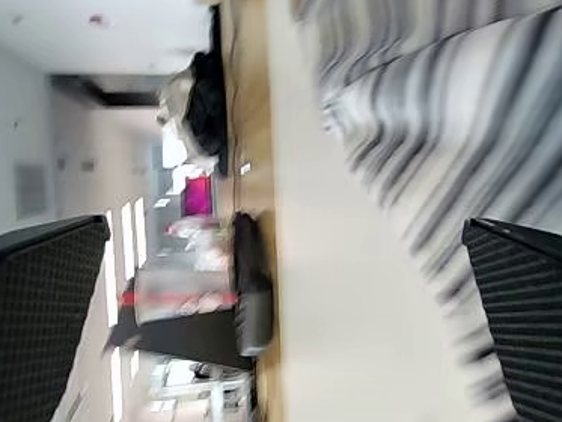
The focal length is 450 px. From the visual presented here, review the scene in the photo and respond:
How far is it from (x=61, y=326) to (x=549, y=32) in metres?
0.111

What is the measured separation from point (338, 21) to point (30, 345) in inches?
7.93

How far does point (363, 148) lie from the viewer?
207 millimetres

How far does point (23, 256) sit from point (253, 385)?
726mm

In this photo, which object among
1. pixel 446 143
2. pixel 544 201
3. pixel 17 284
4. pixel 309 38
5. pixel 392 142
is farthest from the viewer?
pixel 309 38

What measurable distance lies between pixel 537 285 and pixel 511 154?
0.150 feet

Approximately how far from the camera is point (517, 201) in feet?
0.358

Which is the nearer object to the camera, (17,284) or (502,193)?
(17,284)

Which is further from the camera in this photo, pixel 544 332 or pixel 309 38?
pixel 309 38

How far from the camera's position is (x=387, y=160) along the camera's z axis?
181 mm

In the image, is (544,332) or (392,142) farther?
(392,142)

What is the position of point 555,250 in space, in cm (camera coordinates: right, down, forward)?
(4.5, 0.6, 7.3)

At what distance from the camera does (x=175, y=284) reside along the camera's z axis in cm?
70.5

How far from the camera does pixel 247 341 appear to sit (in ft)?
1.648

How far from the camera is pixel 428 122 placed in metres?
0.145

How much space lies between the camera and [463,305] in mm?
139

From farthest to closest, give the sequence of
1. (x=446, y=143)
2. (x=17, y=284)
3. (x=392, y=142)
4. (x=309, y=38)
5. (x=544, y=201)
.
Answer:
1. (x=309, y=38)
2. (x=392, y=142)
3. (x=446, y=143)
4. (x=544, y=201)
5. (x=17, y=284)

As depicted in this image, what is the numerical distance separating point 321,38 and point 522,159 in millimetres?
178

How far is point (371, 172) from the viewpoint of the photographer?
19.9cm

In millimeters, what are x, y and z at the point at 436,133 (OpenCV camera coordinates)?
(49, -25, 142)

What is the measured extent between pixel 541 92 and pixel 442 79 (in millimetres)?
39

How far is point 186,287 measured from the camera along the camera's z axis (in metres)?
0.705

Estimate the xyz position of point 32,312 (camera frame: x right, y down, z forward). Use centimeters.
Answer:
(-3.8, 1.6, 7.2)
